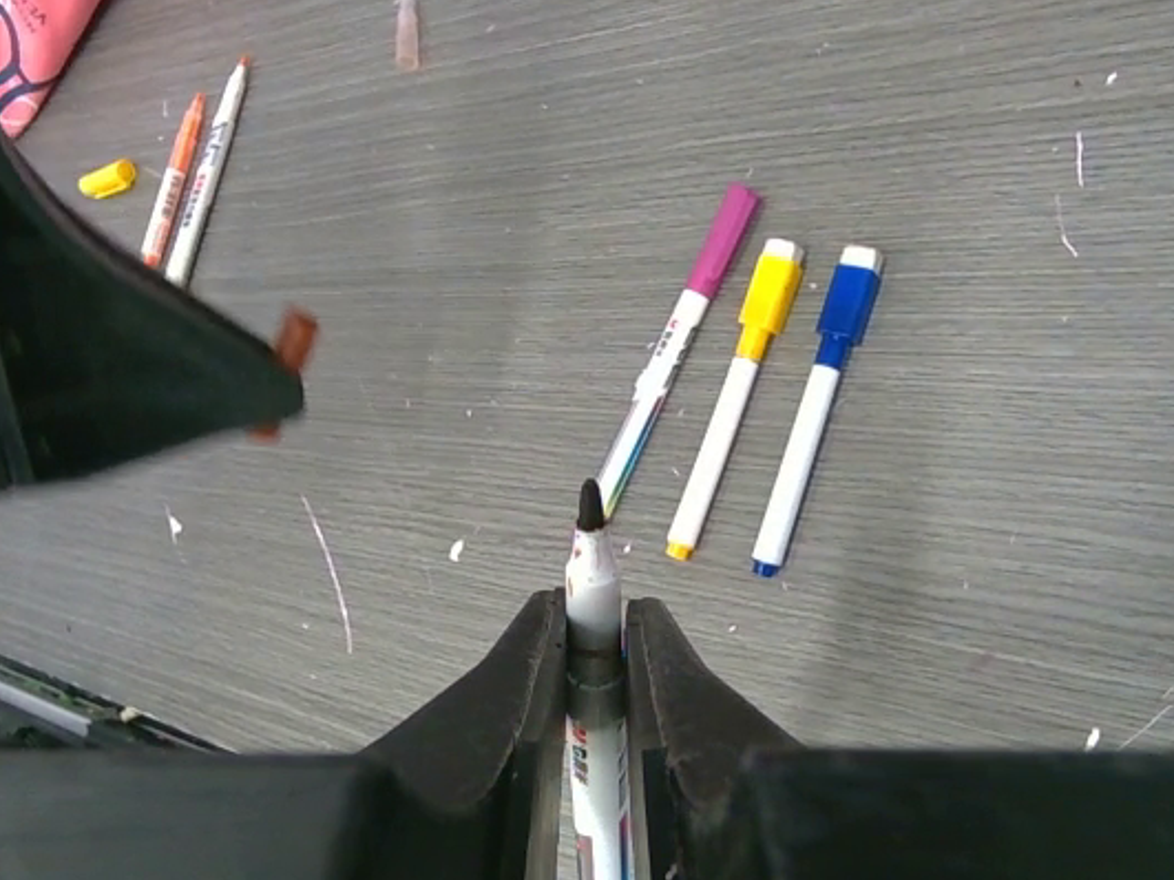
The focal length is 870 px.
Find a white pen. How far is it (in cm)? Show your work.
Location: (850, 301)
Endpoints: (759, 572), (868, 247)
Span in the image = √((868 − 759)² + (572 − 247)²) = 343 px
Actual span ≈ 10.9 cm
Depth = focal length × actual span / span in the image = 870 × 10.9 / 343 = 27.6 cm
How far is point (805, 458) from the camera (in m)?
0.282
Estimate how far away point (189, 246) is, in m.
0.459
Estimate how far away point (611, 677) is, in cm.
13.1
